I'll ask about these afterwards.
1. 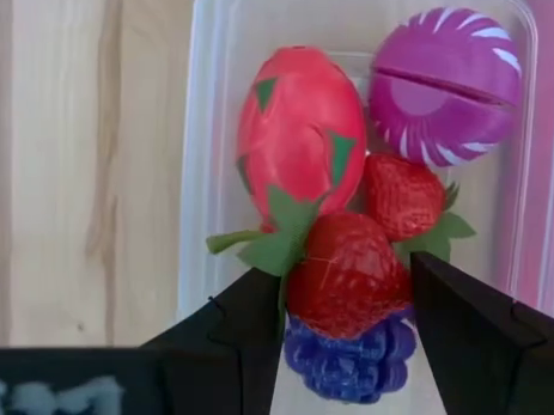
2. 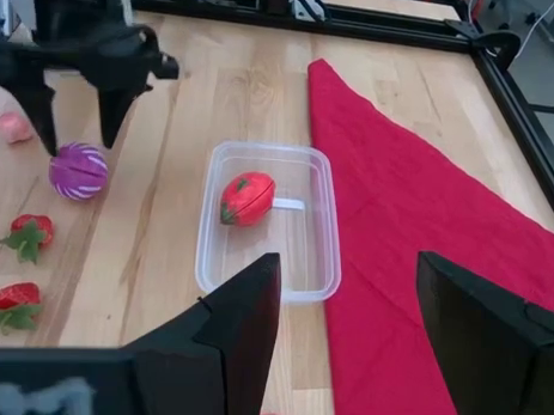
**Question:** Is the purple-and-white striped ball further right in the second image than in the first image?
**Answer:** no

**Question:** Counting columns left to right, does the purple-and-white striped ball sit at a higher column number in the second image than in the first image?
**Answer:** no

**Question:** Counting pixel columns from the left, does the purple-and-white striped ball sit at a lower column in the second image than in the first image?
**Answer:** yes

